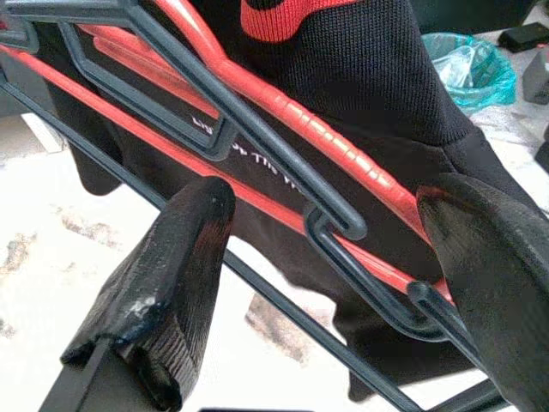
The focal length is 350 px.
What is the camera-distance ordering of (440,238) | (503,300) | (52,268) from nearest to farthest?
(503,300) → (440,238) → (52,268)

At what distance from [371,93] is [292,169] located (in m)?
0.04

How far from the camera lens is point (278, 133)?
109 mm

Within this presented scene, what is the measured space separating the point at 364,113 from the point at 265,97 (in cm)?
3.3

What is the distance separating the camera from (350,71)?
0.332ft

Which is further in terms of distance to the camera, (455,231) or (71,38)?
(71,38)

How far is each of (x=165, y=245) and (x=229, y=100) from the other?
1.94 inches

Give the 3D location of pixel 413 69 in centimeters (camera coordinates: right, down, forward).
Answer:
(4.0, -3.9, 9.9)

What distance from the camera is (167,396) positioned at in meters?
0.06

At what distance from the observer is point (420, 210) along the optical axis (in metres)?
0.10

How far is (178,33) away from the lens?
9.9 centimetres

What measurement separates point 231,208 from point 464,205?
5.9 cm

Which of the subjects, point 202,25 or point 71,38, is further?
point 71,38

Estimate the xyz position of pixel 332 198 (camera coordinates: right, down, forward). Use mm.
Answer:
(16, -1, 100)

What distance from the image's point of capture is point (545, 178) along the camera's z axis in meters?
1.01

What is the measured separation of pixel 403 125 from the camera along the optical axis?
0.354 ft

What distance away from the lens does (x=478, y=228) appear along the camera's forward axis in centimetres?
7.4

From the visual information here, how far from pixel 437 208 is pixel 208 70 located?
0.239 feet

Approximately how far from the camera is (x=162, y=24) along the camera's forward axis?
0.320ft

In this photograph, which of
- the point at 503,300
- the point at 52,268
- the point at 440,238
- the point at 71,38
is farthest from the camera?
the point at 52,268

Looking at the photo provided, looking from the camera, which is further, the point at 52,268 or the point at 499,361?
the point at 52,268

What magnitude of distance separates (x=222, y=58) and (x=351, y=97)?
41mm

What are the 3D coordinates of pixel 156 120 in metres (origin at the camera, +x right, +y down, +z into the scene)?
(-0.048, -0.033, 0.138)
